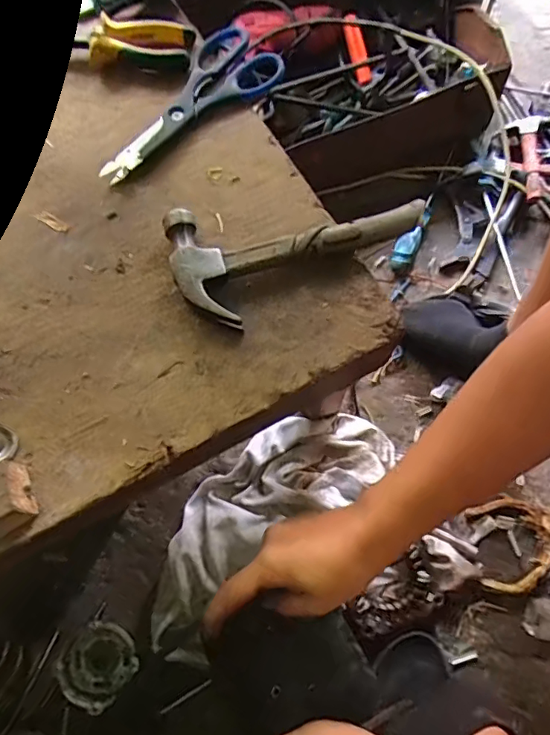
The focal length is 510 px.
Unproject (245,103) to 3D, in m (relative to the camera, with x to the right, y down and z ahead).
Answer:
(-0.027, -0.244, 0.473)

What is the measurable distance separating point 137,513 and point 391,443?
344 millimetres

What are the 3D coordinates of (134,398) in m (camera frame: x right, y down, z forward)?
(-0.105, 0.023, 0.384)

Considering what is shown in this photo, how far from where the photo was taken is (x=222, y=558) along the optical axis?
604 millimetres

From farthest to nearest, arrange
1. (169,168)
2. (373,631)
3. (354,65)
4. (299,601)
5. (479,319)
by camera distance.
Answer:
1. (354,65)
2. (479,319)
3. (373,631)
4. (169,168)
5. (299,601)

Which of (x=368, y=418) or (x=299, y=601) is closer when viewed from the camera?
(x=299, y=601)

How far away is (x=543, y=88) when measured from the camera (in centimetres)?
85.9

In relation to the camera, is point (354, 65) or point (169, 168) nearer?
point (169, 168)

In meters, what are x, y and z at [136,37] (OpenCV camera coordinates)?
(-0.134, -0.318, 0.494)

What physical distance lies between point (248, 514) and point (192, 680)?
0.657 ft

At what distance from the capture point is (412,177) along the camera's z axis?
0.821 meters

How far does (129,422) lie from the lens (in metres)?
0.377

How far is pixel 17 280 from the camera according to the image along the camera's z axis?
42.0cm

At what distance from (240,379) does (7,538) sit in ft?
0.625

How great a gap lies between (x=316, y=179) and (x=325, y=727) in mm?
683

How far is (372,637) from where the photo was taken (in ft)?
1.941

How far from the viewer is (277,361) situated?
391 millimetres

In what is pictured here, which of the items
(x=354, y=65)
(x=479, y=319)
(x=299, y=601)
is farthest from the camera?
(x=354, y=65)

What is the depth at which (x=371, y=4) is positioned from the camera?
2.610 ft

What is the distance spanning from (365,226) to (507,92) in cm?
64.8

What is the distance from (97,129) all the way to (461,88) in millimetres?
541

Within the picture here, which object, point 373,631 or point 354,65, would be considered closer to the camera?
point 373,631

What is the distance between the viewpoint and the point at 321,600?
0.378m
